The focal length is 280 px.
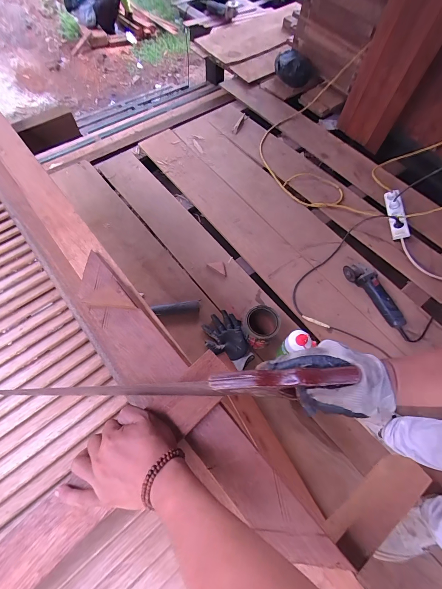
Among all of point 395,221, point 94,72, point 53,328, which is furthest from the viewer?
point 94,72

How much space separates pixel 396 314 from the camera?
0.97m

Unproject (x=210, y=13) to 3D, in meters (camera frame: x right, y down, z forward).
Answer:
(-0.052, -1.422, 1.393)

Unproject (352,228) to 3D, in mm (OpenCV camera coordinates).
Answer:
(554, -279, 1161)

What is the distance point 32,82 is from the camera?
2.04 meters

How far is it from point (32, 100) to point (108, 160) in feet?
4.50

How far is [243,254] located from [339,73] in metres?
1.02

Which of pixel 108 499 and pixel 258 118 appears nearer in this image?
pixel 108 499

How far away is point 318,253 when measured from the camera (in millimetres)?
1133

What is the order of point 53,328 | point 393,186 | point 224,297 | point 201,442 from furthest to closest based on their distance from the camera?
1. point 393,186
2. point 224,297
3. point 53,328
4. point 201,442

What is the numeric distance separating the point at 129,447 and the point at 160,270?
2.580 ft

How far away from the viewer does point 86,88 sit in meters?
2.05

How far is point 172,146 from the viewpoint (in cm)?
126.2

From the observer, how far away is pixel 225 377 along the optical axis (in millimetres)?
308

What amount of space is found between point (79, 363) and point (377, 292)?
968 millimetres

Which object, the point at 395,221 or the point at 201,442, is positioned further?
the point at 395,221

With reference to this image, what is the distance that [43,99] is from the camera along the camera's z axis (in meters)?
1.98

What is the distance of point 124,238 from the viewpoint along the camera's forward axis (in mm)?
1093

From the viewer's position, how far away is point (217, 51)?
132.6 cm

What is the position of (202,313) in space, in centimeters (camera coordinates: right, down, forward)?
(-6.6, 6.9, 97.9)

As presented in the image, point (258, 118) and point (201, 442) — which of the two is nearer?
point (201, 442)

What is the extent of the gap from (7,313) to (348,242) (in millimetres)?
1138

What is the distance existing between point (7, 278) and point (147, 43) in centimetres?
236.1
